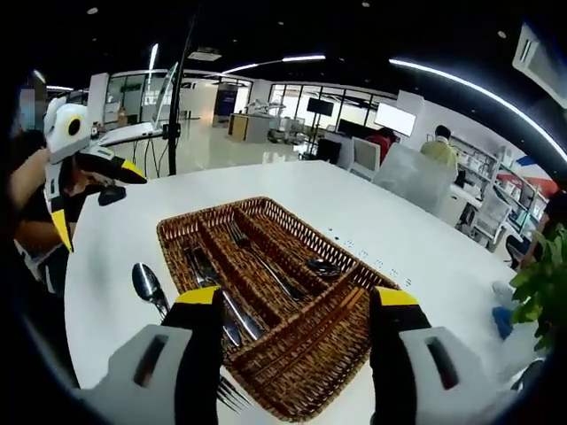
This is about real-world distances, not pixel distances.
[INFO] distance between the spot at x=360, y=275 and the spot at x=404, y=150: 98.5 cm
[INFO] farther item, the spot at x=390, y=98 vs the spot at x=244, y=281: the spot at x=390, y=98
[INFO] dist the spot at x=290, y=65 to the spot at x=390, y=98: 298.8 cm
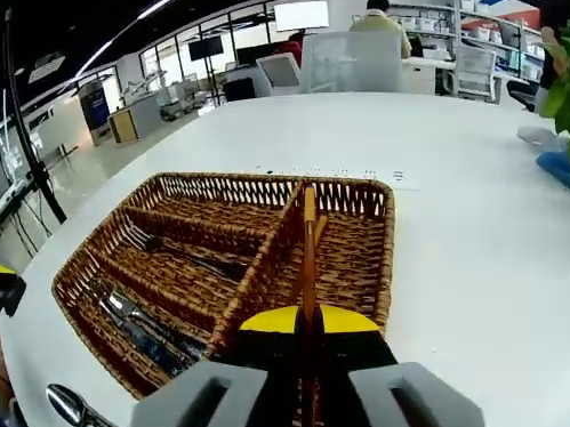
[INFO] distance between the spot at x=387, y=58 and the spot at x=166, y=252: 101.5 cm
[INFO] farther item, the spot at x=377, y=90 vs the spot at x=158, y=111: the spot at x=158, y=111
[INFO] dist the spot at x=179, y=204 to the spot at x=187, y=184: 3.7 cm
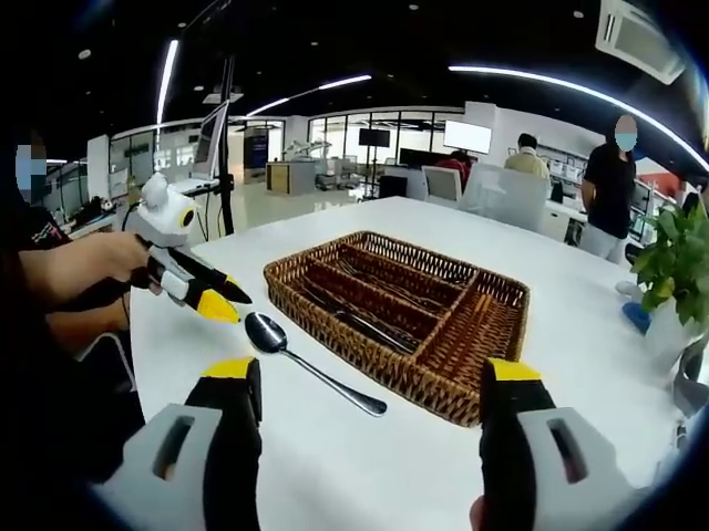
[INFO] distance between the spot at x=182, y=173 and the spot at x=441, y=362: 577.6 cm
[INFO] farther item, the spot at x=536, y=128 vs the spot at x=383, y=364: the spot at x=536, y=128
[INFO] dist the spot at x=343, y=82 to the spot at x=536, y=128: 396.6 cm
